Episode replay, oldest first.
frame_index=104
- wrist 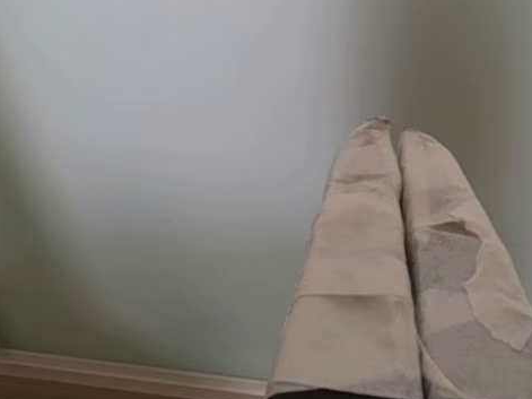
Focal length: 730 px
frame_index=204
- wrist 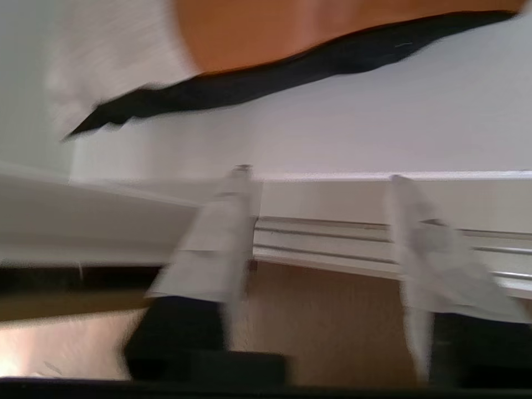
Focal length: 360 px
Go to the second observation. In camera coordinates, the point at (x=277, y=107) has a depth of 31.1 centimeters.
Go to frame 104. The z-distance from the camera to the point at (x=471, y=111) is 48.0 centimeters.
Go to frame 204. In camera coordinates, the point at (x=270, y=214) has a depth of 89.1 centimeters.
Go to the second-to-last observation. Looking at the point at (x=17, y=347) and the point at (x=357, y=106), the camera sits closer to the point at (x=357, y=106).
